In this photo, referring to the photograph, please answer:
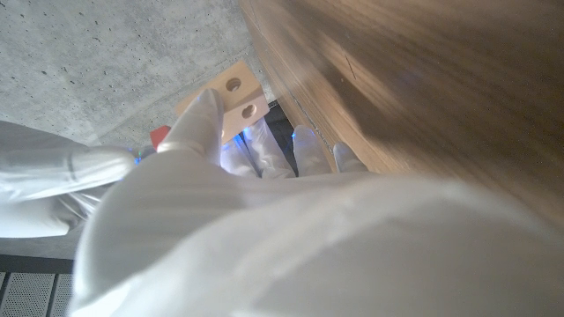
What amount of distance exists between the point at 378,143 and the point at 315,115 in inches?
7.37

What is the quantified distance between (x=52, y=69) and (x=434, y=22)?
0.885 metres

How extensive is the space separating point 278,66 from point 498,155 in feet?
1.412

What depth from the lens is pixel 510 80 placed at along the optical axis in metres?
0.073

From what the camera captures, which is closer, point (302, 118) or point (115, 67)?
point (302, 118)

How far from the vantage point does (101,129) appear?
0.735 metres

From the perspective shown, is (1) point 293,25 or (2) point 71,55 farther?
(2) point 71,55

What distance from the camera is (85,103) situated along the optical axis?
0.655 m

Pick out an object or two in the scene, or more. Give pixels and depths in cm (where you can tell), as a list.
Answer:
- block (238, 92): 13.7 cm
- screw (159, 135)

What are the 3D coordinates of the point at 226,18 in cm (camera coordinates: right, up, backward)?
(-16.4, 43.2, -63.1)

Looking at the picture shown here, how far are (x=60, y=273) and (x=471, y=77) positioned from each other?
1.841 meters

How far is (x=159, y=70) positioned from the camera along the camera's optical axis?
0.666 meters

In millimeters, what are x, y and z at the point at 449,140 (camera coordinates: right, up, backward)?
(96, 12, -110)

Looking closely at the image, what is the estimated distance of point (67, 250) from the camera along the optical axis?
3.781ft

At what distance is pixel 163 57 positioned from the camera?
0.643 meters

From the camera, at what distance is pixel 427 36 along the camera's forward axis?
0.095m

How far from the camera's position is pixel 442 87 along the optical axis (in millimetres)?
99

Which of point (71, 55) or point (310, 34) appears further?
point (71, 55)
